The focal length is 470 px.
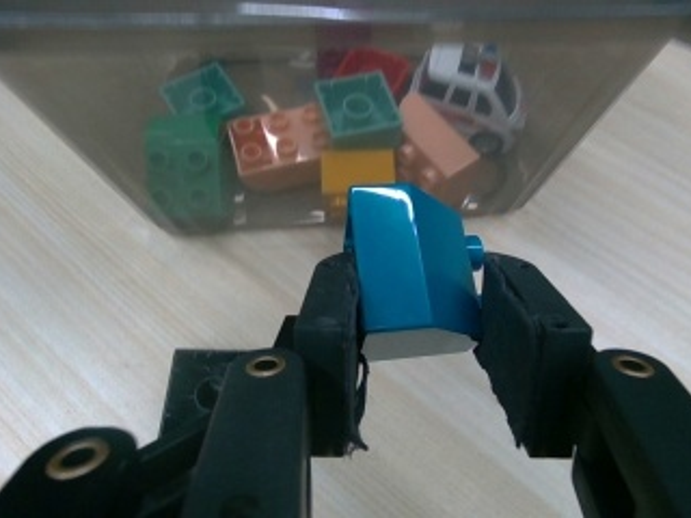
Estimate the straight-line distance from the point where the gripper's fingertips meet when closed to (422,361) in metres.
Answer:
0.10

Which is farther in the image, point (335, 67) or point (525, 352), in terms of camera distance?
point (335, 67)

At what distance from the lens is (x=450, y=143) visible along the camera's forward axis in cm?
16.9

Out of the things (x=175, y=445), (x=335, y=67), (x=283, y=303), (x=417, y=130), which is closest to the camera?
(x=175, y=445)

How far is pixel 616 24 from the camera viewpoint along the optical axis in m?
0.11

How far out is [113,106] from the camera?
14.2 centimetres

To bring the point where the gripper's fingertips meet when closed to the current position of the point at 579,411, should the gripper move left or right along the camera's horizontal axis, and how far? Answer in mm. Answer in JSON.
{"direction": "right", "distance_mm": 18}

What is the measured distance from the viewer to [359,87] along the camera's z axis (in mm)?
137

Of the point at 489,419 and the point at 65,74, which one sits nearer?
the point at 65,74

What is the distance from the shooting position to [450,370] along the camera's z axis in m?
0.20

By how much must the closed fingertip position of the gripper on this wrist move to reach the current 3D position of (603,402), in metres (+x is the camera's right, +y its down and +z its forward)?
(0.017, 0.013, -0.051)

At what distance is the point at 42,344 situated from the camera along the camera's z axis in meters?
0.21

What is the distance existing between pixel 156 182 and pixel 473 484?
0.554 feet

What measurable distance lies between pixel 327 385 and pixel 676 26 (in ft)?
0.40

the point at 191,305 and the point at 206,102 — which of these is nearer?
the point at 206,102

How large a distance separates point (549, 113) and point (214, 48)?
0.371 ft

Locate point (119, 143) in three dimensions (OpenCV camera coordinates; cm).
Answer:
(-7.4, -3.8, 16.0)

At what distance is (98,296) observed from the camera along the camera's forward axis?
217 millimetres

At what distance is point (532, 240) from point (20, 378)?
0.23 m

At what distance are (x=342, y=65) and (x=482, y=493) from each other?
6.37 inches

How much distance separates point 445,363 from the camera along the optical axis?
0.660 feet

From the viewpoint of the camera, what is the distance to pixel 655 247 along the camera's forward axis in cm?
22.6

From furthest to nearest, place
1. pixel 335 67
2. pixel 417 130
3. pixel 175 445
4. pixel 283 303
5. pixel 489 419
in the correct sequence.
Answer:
pixel 283 303 > pixel 489 419 > pixel 417 130 > pixel 335 67 > pixel 175 445

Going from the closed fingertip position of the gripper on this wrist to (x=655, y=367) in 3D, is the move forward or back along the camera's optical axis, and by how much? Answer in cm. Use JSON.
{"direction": "back", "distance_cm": 4.8}

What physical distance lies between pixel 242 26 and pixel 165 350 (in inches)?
5.70

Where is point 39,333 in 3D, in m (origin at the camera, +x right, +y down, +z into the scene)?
(-0.130, 0.032, 0.210)

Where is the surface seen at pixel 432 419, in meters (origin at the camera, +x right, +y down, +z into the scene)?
(0.036, 0.066, 0.191)
